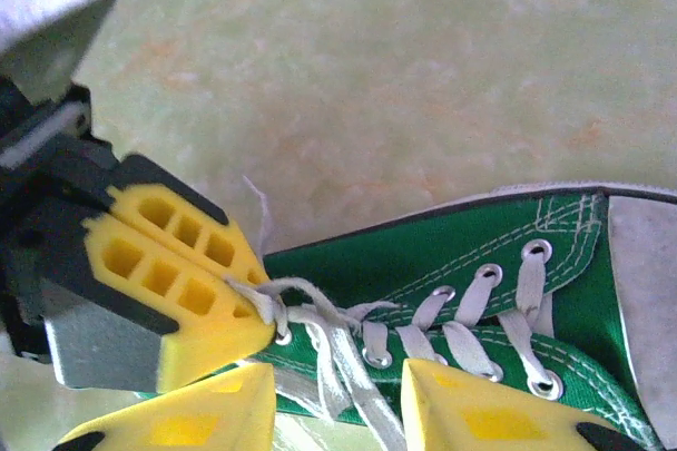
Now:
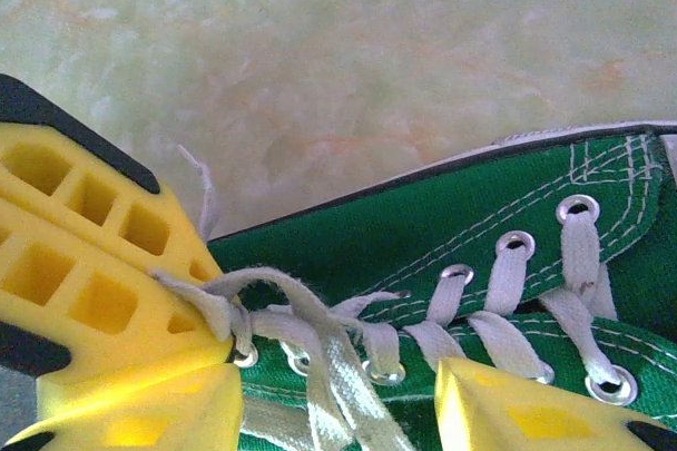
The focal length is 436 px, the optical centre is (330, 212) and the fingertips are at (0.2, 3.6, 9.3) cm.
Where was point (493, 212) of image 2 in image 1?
[477, 247]
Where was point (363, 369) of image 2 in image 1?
[362, 354]
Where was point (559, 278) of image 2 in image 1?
[513, 302]
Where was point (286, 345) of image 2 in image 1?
[310, 331]
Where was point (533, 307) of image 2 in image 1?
[491, 322]
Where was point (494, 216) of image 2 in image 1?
[477, 251]
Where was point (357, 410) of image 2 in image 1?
[355, 383]
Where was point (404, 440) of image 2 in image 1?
[388, 409]
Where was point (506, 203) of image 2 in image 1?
[486, 241]
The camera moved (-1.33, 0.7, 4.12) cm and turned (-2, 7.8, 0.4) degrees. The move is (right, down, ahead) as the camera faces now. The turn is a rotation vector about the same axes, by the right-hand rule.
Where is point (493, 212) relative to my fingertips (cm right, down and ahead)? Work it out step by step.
Same point in image 1: (477, 247)
Lens distortion: small
Corrected for the turn = (477, 247) rotated by (2, -7.8, -0.4) degrees = (413, 230)
Shift in x = 413 − 493 = -80 px
Pixels from centre = 413 − 330 = 83 px
Depth = (focal length × move right − pixels from centre × move ahead) / shift = (436 × (-1.33) − 83 × 4.12) / (-80) = (-579.88 − 341.96) / (-80) = -921.84 / (-80) = 11.5 cm
Right of the camera = (x − centre x) × depth / focal length = (493 − 330) × 11.5 / 436 = 4.3 cm
Down from the camera = (y − centre y) × depth / focal length = (212 − 212) × 11.5 / 436 = 0.0 cm
Offset = (right, down, depth) − fingertips = (4.3, 0.0, 11.5) − (0.2, 3.6, 9.3) = (4.1, -3.6, 2.2) cm
Between the fingers? no
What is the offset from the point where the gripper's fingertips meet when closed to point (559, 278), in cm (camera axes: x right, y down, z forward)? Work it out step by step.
Same point in image 1: (513, 302)
Lens distortion: small
Corrected for the turn = (513, 302) rotated by (2, -7.8, -0.4) degrees = (446, 281)
Shift in x = 446 − 559 = -113 px
Pixels from centre = 446 − 330 = 116 px
Depth = (focal length × move right − pixels from centre × move ahead) / shift = (436 × (-1.33) − 116 × 4.12) / (-113) = (-579.88 − 477.92) / (-113) = -1057.8 / (-113) = 9.4 cm
Right of the camera = (x − centre x) × depth / focal length = (559 − 330) × 9.4 / 436 = 4.9 cm
Down from the camera = (y − centre y) × depth / focal length = (278 − 212) × 9.4 / 436 = 1.4 cm
Offset = (right, down, depth) − fingertips = (4.9, 1.4, 9.4) − (0.2, 3.6, 9.3) = (4.7, -2.2, 0.1) cm
Between the fingers? no
